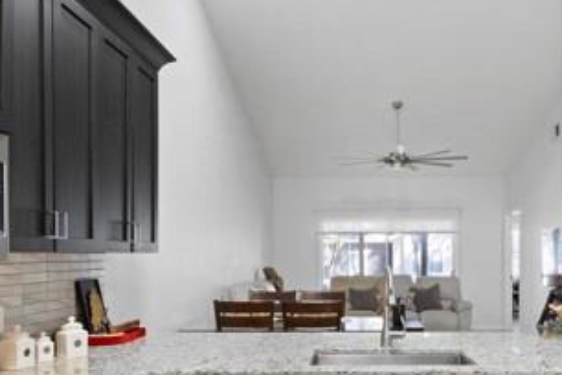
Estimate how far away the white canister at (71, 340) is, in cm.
280.3
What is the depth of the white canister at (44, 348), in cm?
265.0
